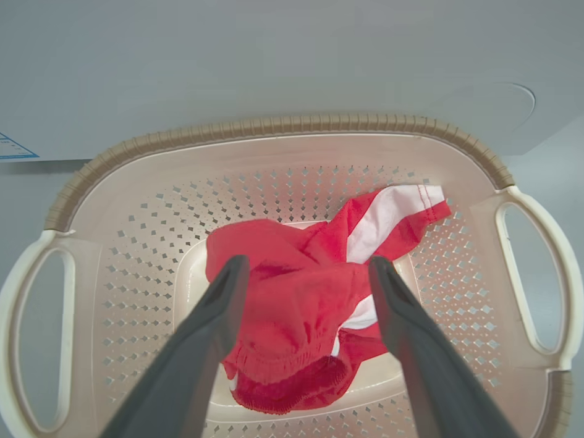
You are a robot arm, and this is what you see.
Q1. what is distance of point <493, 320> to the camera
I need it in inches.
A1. about 6.8 in

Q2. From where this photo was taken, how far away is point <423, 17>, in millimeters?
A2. about 188 mm

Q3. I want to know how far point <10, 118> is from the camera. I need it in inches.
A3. about 10.1 in

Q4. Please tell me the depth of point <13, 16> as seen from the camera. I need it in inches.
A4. about 6.8 in

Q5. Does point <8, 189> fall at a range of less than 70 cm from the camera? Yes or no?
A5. yes

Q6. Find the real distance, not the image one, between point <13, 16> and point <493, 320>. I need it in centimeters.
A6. about 33.1 cm

